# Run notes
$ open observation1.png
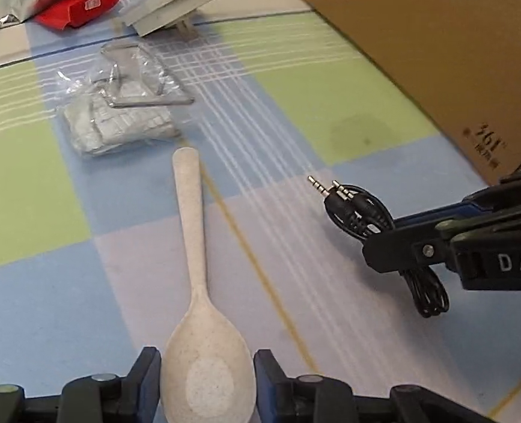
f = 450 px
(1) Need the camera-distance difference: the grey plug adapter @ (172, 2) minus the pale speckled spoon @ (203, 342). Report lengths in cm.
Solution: The grey plug adapter @ (172, 2) sits 12.9 cm further back.
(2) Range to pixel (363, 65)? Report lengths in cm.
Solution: Approximately 35.6 cm.
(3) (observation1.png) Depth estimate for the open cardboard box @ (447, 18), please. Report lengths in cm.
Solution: Approximately 27.7 cm.
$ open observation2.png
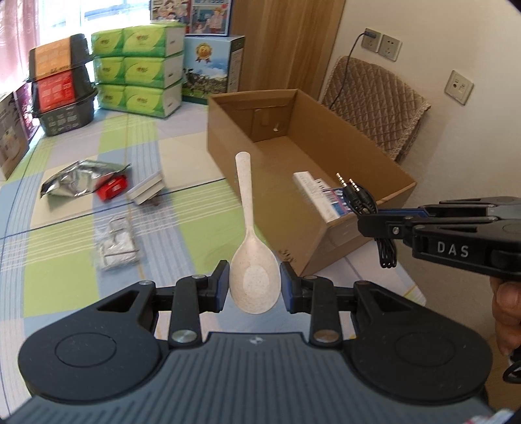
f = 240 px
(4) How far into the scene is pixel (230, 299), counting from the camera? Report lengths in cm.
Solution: Depth: 29.8 cm.
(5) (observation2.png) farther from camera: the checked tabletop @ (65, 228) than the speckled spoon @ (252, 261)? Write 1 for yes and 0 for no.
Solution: 1
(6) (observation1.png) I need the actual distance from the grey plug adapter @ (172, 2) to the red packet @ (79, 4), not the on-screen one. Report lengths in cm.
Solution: I get 7.5 cm.
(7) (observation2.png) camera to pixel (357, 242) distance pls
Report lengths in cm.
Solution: 34.6 cm or so.
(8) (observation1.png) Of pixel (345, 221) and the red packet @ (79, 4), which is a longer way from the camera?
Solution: The farther one is the red packet @ (79, 4).
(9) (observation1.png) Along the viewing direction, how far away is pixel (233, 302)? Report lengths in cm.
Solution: About 20.7 cm.
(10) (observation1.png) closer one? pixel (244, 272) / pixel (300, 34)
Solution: That's pixel (244, 272).
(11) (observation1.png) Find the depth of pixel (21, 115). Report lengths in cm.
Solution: Maybe 25.0 cm.
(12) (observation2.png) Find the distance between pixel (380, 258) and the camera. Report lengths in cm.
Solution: Estimated at 17.6 cm.
